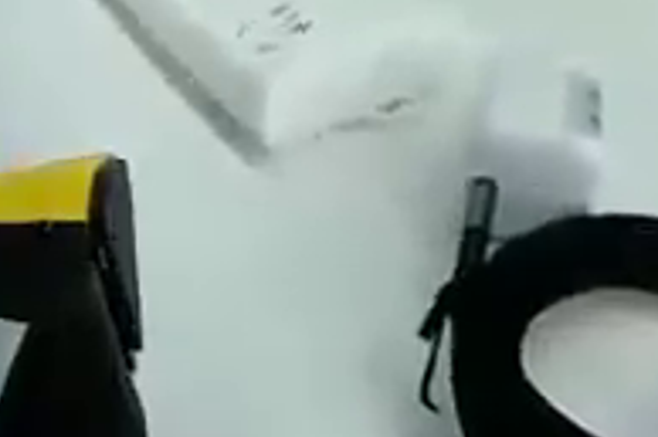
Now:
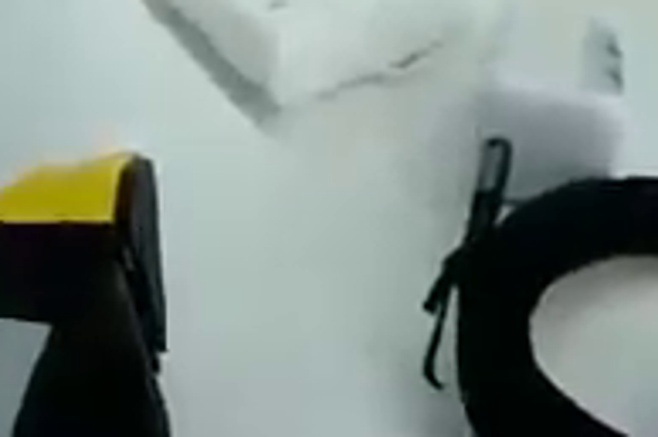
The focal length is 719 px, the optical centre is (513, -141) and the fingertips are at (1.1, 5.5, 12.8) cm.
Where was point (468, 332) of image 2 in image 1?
[462, 358]
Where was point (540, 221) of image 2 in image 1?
[528, 256]
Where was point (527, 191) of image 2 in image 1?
[513, 228]
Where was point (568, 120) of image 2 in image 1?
[550, 161]
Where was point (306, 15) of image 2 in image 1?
[295, 59]
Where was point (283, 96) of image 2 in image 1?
[272, 137]
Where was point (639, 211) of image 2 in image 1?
[624, 247]
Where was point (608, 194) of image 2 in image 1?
[593, 231]
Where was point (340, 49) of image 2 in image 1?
[328, 93]
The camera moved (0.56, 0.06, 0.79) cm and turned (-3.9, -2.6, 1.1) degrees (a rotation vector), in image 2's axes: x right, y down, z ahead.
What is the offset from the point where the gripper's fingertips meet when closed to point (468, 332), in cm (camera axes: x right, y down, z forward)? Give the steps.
In image 1: (462, 358)
Lens distortion: too large to triangulate
Depth by eye ≈ 10.6 cm
Right of the camera ≈ -0.8 cm
Down from the camera ≈ 8.3 cm
From the fingertips = (right, down, depth) - fingertips = (-0.8, 8.3, 10.6) - (1.1, 5.5, 12.8) = (-1.9, 2.8, -2.2) cm
Between the fingers? no
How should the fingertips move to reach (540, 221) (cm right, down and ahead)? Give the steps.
In image 1: (528, 256)
Lens distortion: significant, but it mostly cancels in the depth
Corrected for the turn = (528, 256) rotated by (3.9, 2.6, -1.1) degrees = (567, 194)
Parallax in x = 567 - 540 = 27 px
Pixels from centre = 567 - 513 = 54 px
Depth = (focal length × move right - pixels from centre × move ahead) / parallax = (719 × 0.56 - 54 × 0.79) / 27 = (402.64 - 42.66) / 27 = 359.98 / 27 = 13.3 cm
Right of the camera ≈ 0.6 cm
Down from the camera ≈ 7.4 cm
From the fingertips = (right, down, depth) - fingertips = (0.6, 7.4, 13.3) - (1.1, 5.5, 12.8) = (-0.5, 1.9, 0.5) cm
Between the fingers? no
